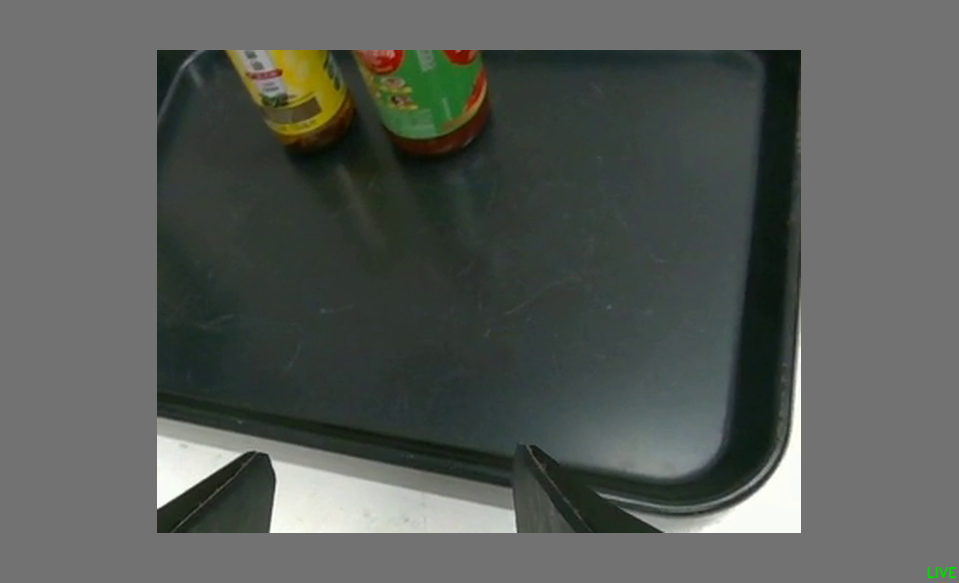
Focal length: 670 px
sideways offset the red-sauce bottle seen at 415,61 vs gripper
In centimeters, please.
0.7 cm to the right

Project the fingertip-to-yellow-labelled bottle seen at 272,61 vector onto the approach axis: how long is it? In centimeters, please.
Roughly 20.7 cm

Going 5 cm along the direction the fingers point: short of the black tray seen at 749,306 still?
Yep

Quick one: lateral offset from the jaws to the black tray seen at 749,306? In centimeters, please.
13.6 cm to the right

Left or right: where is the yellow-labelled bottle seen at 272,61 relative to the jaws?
Left

